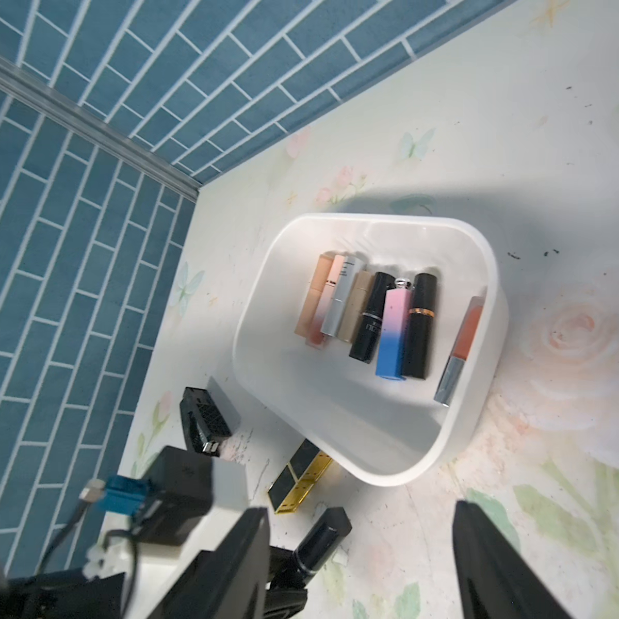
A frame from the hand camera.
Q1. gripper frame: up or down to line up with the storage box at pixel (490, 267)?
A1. Up

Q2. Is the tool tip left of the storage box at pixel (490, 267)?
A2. Yep

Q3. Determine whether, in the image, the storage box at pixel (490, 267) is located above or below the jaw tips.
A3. Above

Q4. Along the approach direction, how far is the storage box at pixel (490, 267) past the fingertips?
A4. About 131 millimetres

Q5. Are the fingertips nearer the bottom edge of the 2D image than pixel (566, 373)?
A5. Yep

